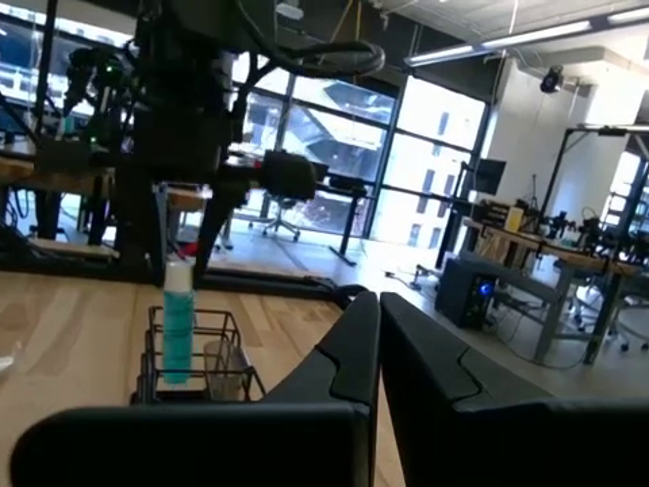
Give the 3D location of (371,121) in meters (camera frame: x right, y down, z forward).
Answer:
(0.515, -1.340, 4.798)

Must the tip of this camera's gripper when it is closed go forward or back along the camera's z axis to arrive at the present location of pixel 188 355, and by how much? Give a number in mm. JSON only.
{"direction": "forward", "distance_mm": 216}

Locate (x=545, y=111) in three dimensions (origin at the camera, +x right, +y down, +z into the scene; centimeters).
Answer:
(255.2, -152.1, 493.0)

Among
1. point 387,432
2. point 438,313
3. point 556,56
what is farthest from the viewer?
point 556,56

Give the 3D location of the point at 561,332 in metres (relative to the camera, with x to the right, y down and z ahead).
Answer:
(1.716, 0.640, 3.094)

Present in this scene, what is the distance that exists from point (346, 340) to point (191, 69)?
0.234 metres

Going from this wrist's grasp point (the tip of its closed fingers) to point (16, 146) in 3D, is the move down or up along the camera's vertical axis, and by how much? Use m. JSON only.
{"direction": "up", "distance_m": 0.384}

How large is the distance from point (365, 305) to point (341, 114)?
4.819m

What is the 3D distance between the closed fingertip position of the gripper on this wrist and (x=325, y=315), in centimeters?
64.8

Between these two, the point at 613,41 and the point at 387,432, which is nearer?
the point at 387,432

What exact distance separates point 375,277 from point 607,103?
3.437m

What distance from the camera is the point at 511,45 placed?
11.200 ft

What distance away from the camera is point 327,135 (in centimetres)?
472.6

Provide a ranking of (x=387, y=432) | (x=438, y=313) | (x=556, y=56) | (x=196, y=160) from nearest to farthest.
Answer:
1. (x=196, y=160)
2. (x=387, y=432)
3. (x=438, y=313)
4. (x=556, y=56)

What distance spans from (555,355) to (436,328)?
140.18 inches

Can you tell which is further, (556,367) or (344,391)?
(556,367)

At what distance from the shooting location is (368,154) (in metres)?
4.864

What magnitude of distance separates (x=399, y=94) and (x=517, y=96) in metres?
1.360

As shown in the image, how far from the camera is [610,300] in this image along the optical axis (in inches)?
124.94

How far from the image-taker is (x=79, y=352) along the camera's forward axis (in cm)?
48.3

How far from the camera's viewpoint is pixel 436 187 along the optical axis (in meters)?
5.077

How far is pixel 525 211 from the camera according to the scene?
11.449 ft

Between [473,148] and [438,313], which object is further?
[473,148]

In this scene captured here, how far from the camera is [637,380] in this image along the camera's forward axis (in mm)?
2970

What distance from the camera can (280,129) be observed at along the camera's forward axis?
4.602 metres

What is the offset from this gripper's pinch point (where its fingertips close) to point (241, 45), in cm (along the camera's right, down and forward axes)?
(-6.1, -12.7, 13.5)

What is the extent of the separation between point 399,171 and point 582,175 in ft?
6.108
